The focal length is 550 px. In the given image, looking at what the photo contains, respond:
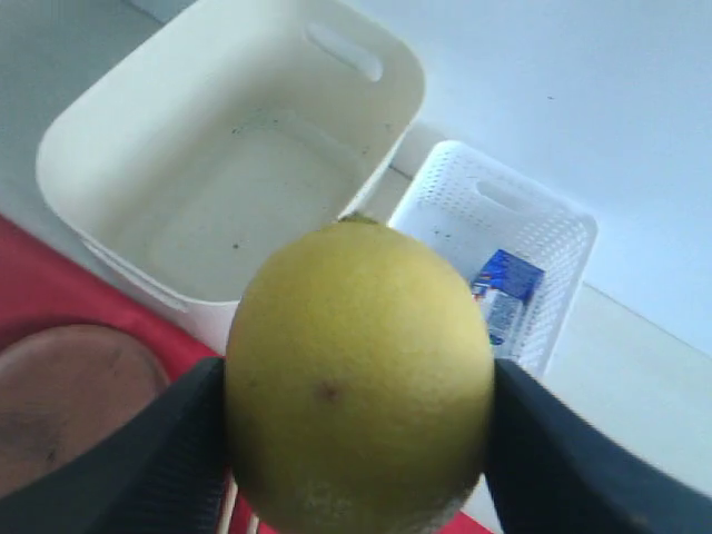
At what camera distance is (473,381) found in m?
0.099

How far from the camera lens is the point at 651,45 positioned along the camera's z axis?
31.2 centimetres

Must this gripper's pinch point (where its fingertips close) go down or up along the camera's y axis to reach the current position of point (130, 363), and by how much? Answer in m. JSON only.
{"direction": "down", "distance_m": 0.055}

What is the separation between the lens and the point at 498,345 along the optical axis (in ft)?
1.380

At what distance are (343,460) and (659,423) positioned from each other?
468 mm

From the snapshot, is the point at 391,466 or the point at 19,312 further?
the point at 19,312

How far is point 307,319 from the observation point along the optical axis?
0.096 meters

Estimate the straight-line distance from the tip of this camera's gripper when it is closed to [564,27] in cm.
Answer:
29.7

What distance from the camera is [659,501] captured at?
68 millimetres

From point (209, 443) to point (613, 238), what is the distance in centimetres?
42.3

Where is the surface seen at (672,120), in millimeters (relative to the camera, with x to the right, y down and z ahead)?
(196, -77, 341)

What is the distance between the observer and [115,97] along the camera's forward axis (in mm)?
369

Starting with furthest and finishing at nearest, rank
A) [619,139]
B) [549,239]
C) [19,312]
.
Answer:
[549,239], [19,312], [619,139]

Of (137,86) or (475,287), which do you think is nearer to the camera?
(137,86)

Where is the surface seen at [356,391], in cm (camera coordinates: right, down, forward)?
(0.1, 2.4, 9.1)

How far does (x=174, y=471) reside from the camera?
0.278 ft

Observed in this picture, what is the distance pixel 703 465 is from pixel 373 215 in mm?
345

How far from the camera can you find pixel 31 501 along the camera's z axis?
6.6cm

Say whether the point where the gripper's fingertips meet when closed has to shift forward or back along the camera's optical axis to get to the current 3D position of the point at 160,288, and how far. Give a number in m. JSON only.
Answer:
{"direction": "forward", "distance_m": 0.193}

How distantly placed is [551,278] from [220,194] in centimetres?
29.1

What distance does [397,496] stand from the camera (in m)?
0.090

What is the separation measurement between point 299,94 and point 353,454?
0.459 metres

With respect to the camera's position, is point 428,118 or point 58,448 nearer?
point 58,448

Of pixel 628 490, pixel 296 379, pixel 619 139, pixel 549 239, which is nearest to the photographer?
pixel 628 490

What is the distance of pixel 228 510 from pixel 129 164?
26.3 centimetres

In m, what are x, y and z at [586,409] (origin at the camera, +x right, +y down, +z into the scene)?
(0.195, 0.137, 0.461)

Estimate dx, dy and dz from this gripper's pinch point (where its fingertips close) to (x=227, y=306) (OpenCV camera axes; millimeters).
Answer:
(-72, 1, 188)
